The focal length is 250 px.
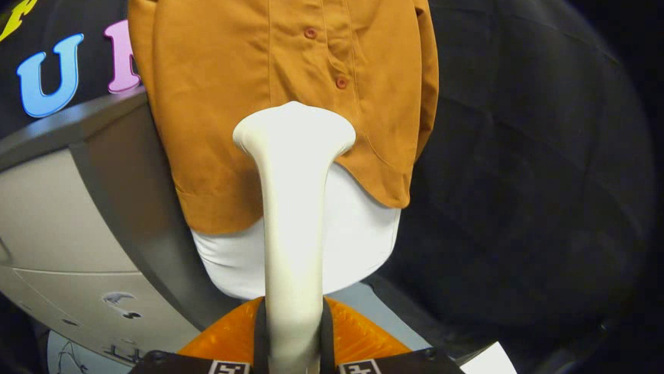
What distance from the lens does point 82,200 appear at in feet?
0.416

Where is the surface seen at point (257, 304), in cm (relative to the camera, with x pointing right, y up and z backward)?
(-4.0, -7.8, -12.3)

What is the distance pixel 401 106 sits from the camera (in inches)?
13.58

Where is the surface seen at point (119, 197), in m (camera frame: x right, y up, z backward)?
(-0.183, -0.009, -0.159)

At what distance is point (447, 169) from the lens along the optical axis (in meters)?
0.771

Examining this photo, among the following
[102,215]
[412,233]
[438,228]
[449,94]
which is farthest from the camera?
[412,233]

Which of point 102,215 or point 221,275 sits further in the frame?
point 221,275

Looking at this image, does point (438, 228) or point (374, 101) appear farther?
point (438, 228)

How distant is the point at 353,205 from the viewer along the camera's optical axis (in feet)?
1.355

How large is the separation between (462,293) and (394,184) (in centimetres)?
70.6

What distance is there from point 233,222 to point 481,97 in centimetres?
73.1

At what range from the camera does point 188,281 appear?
306 mm

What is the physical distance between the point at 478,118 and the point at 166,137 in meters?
0.754

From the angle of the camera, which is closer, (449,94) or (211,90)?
(211,90)

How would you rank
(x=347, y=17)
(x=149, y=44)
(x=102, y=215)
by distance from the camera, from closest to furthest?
(x=102, y=215) → (x=149, y=44) → (x=347, y=17)

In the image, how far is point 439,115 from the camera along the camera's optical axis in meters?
0.747

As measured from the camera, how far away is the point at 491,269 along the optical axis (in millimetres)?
659

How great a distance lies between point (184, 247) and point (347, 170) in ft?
0.930

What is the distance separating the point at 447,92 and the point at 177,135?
0.768 m

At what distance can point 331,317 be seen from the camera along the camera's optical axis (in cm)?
11.2

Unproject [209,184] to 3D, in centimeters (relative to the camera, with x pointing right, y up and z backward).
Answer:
(-15.4, 0.5, -29.0)

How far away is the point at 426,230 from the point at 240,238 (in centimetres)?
75.7

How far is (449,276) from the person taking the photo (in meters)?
0.825
